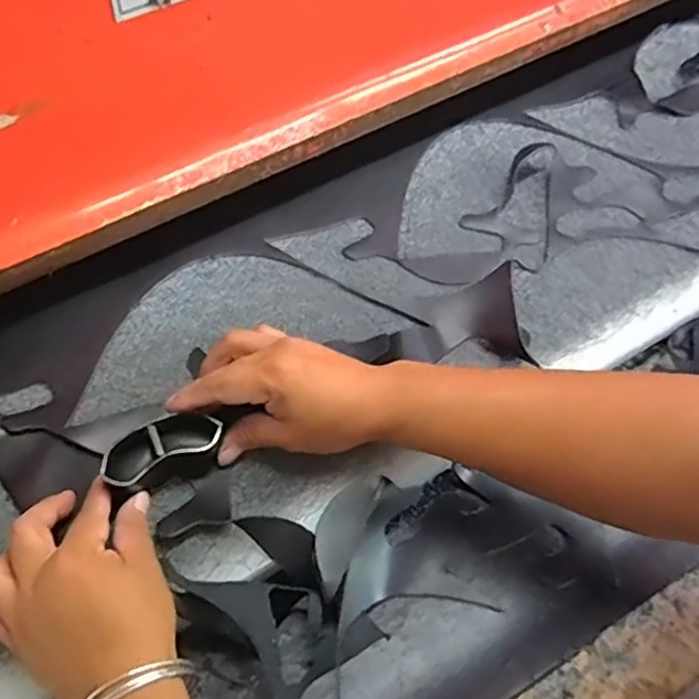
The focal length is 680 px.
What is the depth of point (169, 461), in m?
0.427
